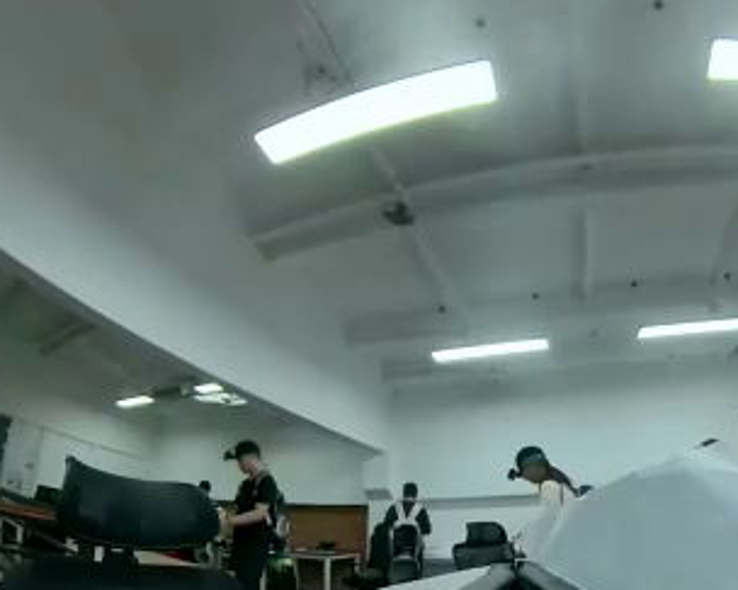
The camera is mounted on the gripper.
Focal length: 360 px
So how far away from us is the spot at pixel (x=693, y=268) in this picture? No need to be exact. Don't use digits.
two hundred seventy-nine centimetres
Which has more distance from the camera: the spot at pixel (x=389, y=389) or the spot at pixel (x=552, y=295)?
the spot at pixel (x=389, y=389)
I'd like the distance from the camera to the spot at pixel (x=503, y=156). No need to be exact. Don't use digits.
two hundred sixty-four centimetres
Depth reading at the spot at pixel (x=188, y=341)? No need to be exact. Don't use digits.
two hundred eighty centimetres
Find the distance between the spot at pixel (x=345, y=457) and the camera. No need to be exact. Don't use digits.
five hundred eleven centimetres
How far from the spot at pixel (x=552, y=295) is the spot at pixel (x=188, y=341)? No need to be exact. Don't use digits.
three hundred thirty-seven centimetres
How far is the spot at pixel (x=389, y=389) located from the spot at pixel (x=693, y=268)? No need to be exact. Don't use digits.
four hundred twenty-two centimetres
